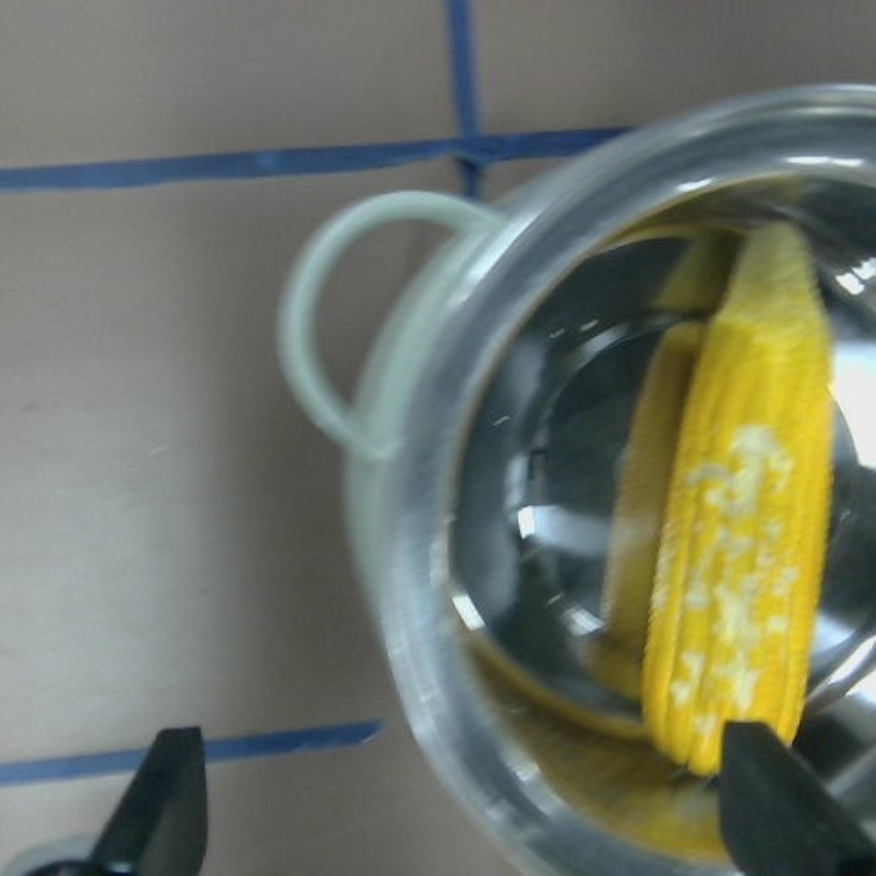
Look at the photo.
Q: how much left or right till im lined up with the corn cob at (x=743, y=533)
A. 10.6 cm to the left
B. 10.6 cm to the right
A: B
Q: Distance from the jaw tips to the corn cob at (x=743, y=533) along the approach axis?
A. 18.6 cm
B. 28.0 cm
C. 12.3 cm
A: C
